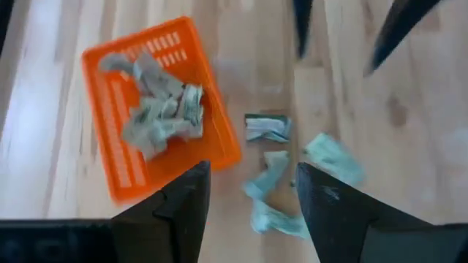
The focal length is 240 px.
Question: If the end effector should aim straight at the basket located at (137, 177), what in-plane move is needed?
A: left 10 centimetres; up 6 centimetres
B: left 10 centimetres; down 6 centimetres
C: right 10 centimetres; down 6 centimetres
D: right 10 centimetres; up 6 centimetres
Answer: B

